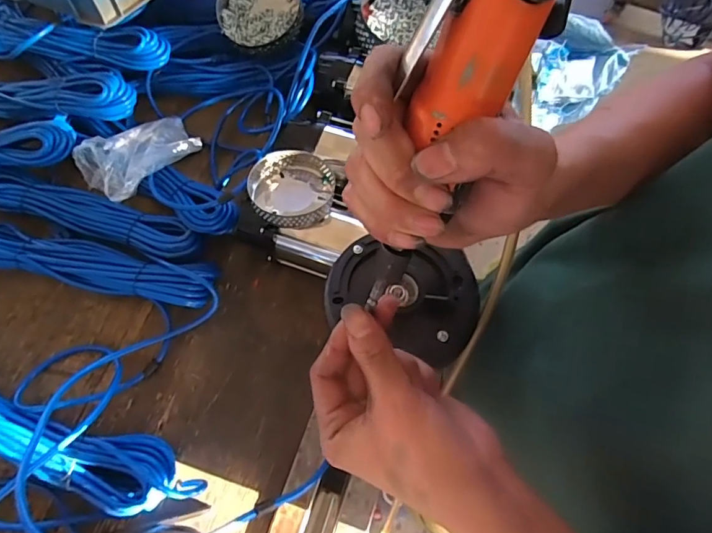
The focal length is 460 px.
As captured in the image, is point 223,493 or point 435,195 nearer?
point 435,195

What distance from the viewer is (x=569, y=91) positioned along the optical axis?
132.6cm

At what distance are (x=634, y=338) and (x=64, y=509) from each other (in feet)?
1.921

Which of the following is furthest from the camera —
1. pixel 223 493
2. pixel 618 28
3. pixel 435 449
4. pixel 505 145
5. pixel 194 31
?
pixel 618 28

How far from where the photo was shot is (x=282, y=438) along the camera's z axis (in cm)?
56.7

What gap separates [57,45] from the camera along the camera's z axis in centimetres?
67.9

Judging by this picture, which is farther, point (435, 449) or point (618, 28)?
point (618, 28)

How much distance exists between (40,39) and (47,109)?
0.453 ft

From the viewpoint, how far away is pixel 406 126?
0.674ft

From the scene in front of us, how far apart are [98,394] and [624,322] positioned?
0.561 metres

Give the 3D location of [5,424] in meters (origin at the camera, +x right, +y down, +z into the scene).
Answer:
(-0.405, 0.183, 0.520)

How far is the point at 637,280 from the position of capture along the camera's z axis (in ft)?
1.009

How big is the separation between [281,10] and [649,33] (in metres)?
2.107

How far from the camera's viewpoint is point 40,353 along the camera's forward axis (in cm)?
59.2

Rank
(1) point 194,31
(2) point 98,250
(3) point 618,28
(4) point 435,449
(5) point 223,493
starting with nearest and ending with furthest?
(4) point 435,449, (5) point 223,493, (2) point 98,250, (1) point 194,31, (3) point 618,28

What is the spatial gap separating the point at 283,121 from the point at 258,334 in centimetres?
30.0

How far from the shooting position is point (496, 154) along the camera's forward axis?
0.184 meters

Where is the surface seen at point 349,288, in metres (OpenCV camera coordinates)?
(-0.006, 0.017, 0.373)

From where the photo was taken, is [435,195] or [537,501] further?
[537,501]

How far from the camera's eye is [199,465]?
556mm

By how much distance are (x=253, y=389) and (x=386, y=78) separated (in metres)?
0.487

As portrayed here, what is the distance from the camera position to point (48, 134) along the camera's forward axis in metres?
0.617

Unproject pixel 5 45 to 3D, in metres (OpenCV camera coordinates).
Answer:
(-0.575, -0.362, 0.692)
